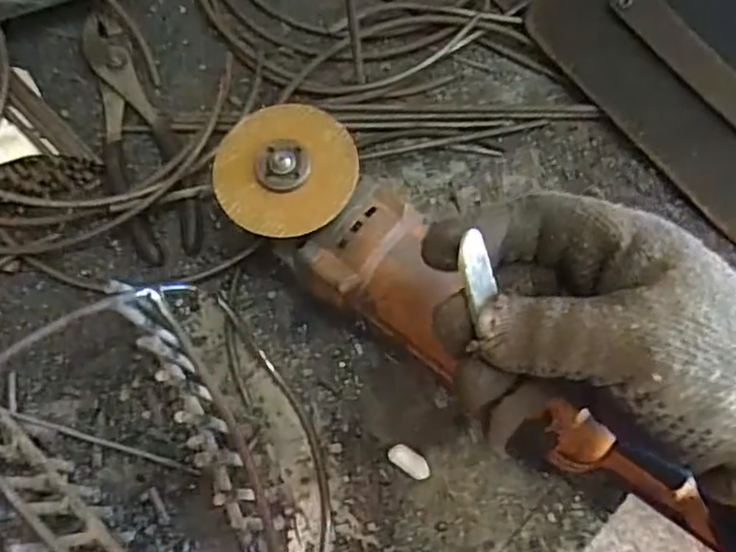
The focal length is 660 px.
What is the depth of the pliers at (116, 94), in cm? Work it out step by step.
Edges: (86, 16), (159, 264)
True span parallel to the image plane: about 17.5 cm
Span in the image = sqrt((159 - 86)^2 + (264 - 16)^2) = 259 px
Depth = focal length * true span / span in the image = 660 * 17.5 / 259 = 44.6 cm
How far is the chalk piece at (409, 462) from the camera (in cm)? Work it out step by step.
Edges: (390, 447), (429, 476)
True span parallel to the image plane: about 2.8 cm
Span in the image = sqrt((429 - 390)^2 + (476 - 447)^2) = 49 px
Depth = focal length * true span / span in the image = 660 * 2.8 / 49 = 37.7 cm
